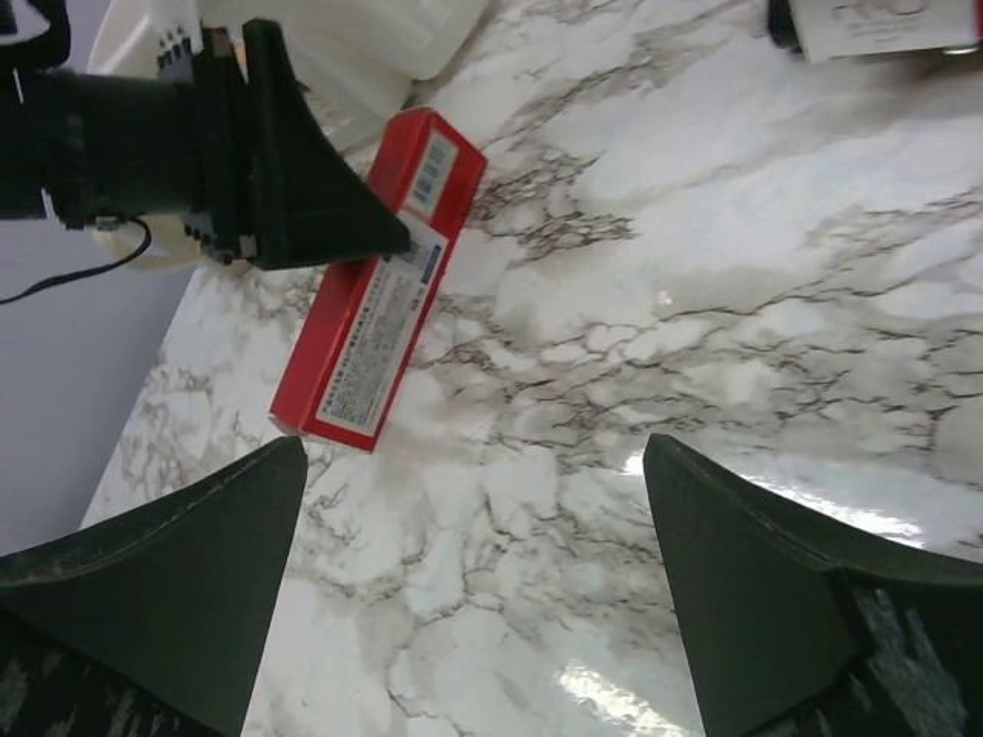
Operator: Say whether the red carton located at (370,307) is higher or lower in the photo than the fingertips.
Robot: The red carton located at (370,307) is higher in the photo.
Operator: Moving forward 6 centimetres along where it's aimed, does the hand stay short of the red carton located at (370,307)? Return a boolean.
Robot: true
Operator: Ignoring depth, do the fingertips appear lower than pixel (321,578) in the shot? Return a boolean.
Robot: False.
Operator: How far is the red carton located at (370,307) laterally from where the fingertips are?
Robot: That's 5.9 centimetres to the left.
